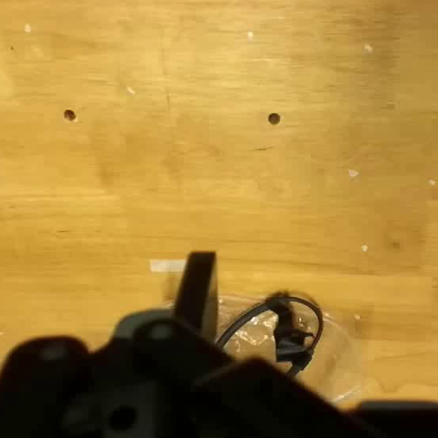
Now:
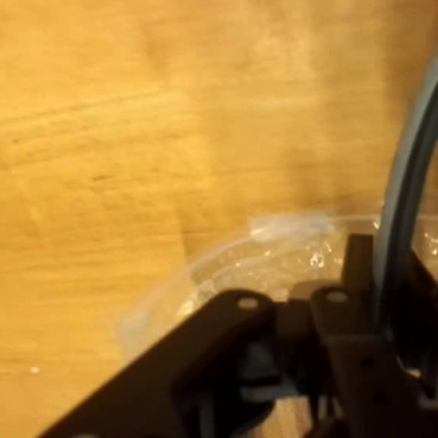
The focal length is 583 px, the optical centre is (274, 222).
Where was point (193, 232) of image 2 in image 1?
[116, 264]
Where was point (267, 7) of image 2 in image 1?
[168, 166]
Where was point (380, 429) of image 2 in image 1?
on the gripper
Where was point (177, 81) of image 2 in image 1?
[116, 191]
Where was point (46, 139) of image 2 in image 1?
[32, 208]
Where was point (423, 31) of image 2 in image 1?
[243, 189]
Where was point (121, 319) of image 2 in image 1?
[65, 307]
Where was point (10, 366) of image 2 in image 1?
out of view
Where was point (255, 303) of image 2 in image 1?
on the gripper
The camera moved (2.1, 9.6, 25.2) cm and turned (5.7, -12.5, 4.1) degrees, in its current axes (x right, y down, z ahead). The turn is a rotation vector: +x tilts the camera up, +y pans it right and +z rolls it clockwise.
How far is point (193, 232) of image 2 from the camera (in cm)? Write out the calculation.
Same point in image 1: (116, 264)
Lens distortion: small
With the camera's turn undone = (116, 264) rotated by (-5.7, 12.5, -4.1) degrees = (251, 327)
Parallax in y = 327 - 232 = 95 px
Pixels from centre = 327 - 222 = 105 px
Depth = (focal length · move down - pixels from centre · move ahead) / parallax = (583 · 9.6 - 105 · 25.2) / 95 = (5596.8 - 2646) / 95 = 2950.8 / 95 = 31.1 cm
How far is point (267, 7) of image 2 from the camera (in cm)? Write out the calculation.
Same point in image 1: (168, 166)
Lens distortion: small
With the camera's turn undone = (168, 166) rotated by (-5.7, 12.5, -4.1) degrees = (295, 228)
Parallax in y = 228 - 7 = 221 px
Pixels from centre = 228 - 222 = 6 px
Depth = (focal length · move down - pixels from centre · move ahead) / parallax = (583 · 9.6 - 6 · 25.2) / 221 = (5596.8 - 151.2) / 221 = 5445.6 / 221 = 24.6 cm
